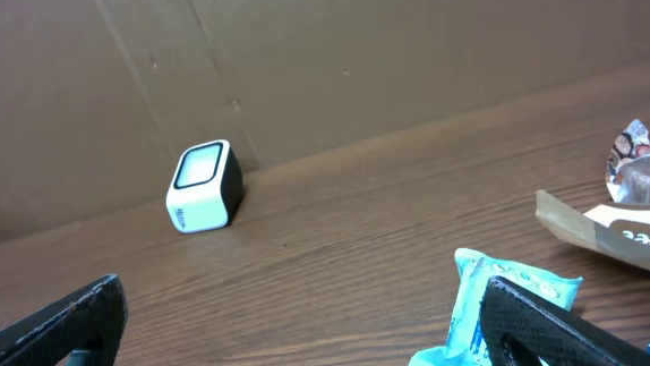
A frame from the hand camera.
range to the green packet at (542, 282) (cm): 24.7
